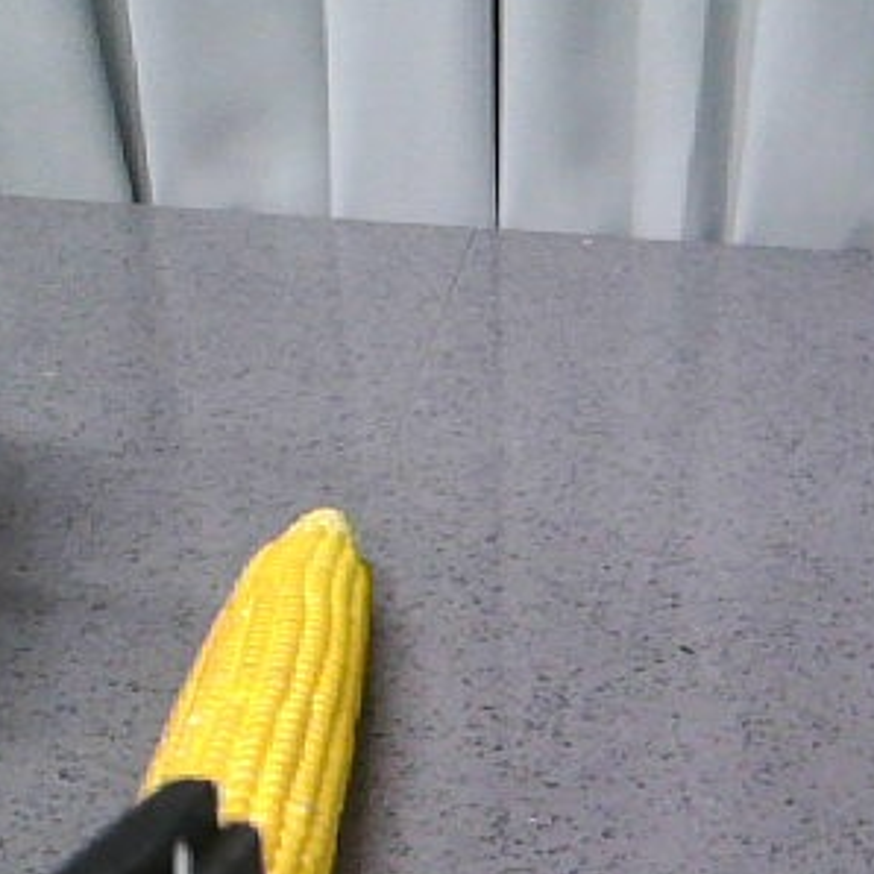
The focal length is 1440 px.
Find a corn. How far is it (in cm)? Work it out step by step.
Pixel: (262, 725)
Edge pixels: (171, 713), (353, 745)
Size in the image = sqrt((353 - 171)^2 + (745 - 713)^2) = 185 px
Physical size: about 4.8 cm
Distance from the camera = focal length * physical size / size in the image = 1440 * 4.8 / 185 = 37.4 cm
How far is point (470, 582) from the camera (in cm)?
51.0
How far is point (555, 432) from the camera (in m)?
0.605
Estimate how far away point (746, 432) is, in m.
0.612
